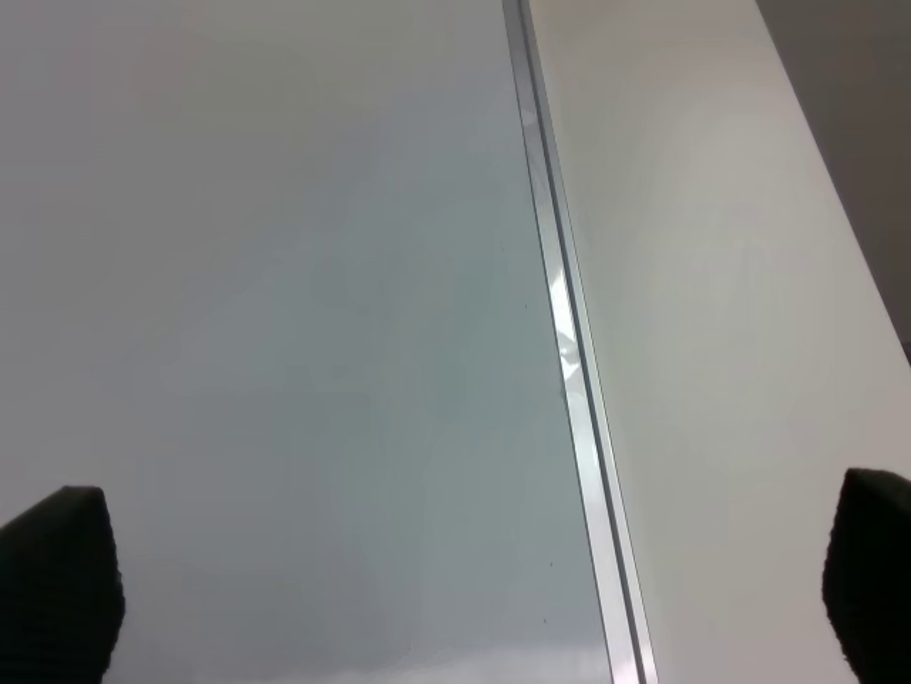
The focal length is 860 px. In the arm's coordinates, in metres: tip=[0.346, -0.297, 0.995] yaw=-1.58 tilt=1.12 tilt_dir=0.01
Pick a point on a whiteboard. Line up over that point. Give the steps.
Whiteboard: at (285, 356)
Spot straight below the gripper: below the image
Gap right in the image ≈ -0.087 m
Gap up in the image ≈ 0.220 m
Image right, in the arm's axes = (cos(yaw), sin(yaw)) = (cos(-1.58), sin(-1.58)) = (-0.009, -1.000)
Image up, in the arm's axes = (-sin(yaw), cos(yaw)) = (1.000, -0.009)
Move = gap right × image right + gap up × image up = -0.087 × (-0.009, -1.000) + 0.220 × (1.000, -0.009) = (0.221, 0.085) m
Target = tip + move = (0.346, -0.297) + (0.221, 0.085) = (0.567, -0.212) m
Length of the move = √(0.221² + 0.085²) = 0.237 m
Lined up before the move (within 0.02 m)? 0.237 ≥ 0.02, so no
